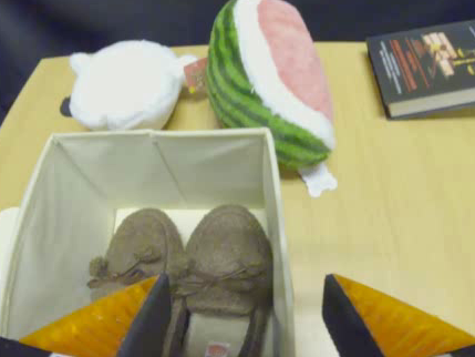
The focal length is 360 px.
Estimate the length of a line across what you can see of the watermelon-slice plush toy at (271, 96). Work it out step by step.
Real size ≈ 13.5 cm
Edge pixels: (214, 111), (326, 83)
Size in pixels = sqrt((326 - 214)^2 + (111 - 83)^2) = 115 px
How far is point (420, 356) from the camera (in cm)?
7.3
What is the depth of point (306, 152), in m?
0.380
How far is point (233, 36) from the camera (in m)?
0.402
